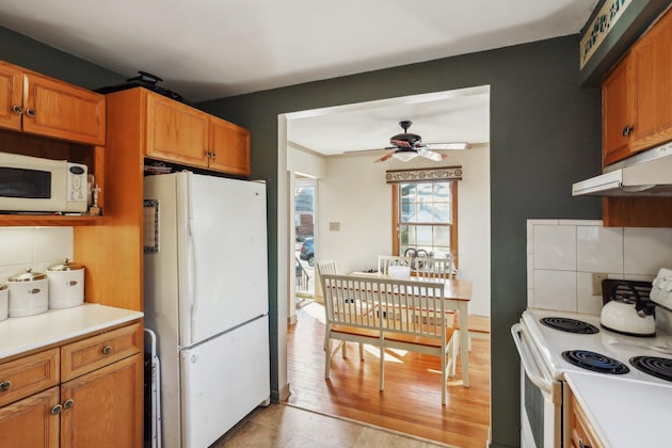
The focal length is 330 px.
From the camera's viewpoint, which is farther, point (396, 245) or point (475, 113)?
point (396, 245)

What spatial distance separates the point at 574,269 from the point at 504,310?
1.38 ft

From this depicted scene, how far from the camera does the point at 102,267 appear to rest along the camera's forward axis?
6.23 ft

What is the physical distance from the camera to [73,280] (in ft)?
6.09

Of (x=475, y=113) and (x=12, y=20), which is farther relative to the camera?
(x=475, y=113)

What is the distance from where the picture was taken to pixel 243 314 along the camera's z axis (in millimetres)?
2161

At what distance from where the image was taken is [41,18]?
5.28 feet

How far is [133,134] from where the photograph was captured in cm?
178

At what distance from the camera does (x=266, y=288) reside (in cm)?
238

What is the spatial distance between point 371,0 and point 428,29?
383 millimetres

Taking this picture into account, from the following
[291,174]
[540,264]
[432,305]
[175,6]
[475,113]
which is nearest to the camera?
[175,6]

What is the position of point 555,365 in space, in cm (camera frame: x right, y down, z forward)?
(78, 50, 117)

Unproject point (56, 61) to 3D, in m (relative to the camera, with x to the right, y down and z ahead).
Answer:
(-1.60, -0.93, 1.88)

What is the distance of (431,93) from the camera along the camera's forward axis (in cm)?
205

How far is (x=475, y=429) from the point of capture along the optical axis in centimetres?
215

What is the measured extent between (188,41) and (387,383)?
2810 millimetres

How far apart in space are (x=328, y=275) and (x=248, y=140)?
1249 millimetres

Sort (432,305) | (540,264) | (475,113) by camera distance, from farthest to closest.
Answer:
(475,113) > (432,305) > (540,264)

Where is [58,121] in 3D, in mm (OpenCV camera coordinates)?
(-1382, -512, 1643)

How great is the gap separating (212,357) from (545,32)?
8.35 ft

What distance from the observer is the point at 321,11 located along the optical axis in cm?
158

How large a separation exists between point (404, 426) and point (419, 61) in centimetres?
236

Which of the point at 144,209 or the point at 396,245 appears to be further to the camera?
the point at 396,245
